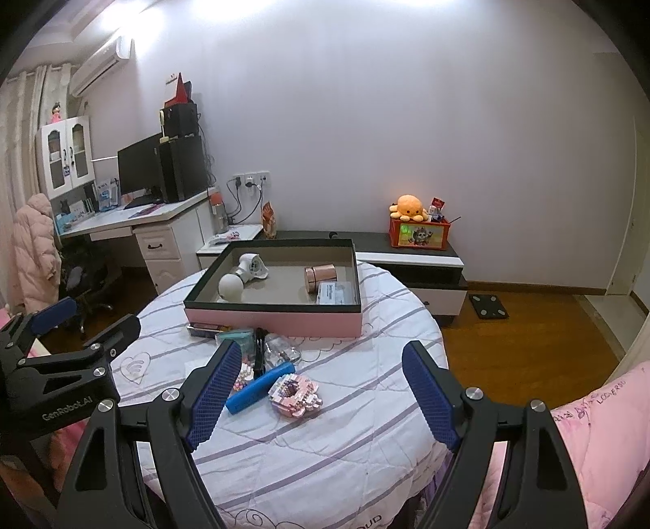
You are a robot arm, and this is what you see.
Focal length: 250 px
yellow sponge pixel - not in frame
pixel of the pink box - (x=276, y=322)
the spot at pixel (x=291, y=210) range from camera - 59.6 inches
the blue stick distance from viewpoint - 10.8 inches
